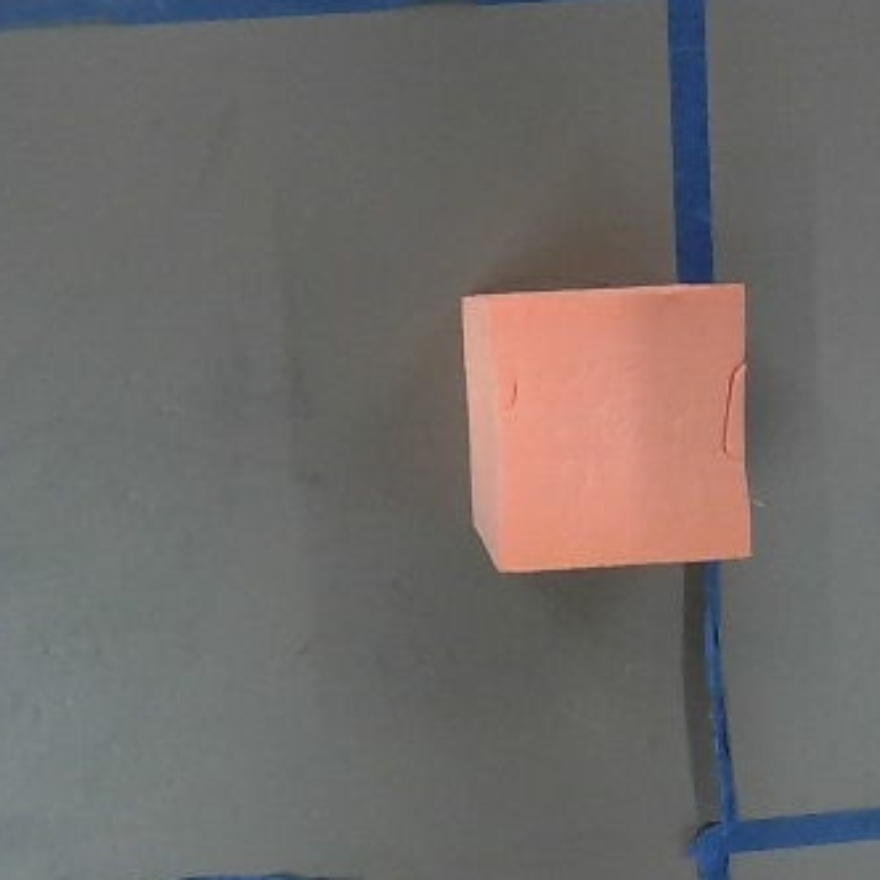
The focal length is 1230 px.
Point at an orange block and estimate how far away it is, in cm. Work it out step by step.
Pixel: (608, 393)
Opposite edges: (602, 289), (615, 562)
Span in pixels = sqrt((615 - 602)^2 + (562 - 289)^2) = 273 px
Actual span: about 6.1 cm
Distance from the camera = focal length * actual span / span in pixels = 1230 * 6.1 / 273 = 27.5 cm
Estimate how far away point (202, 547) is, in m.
0.333
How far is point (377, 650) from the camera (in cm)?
34.1
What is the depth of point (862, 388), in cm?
33.7
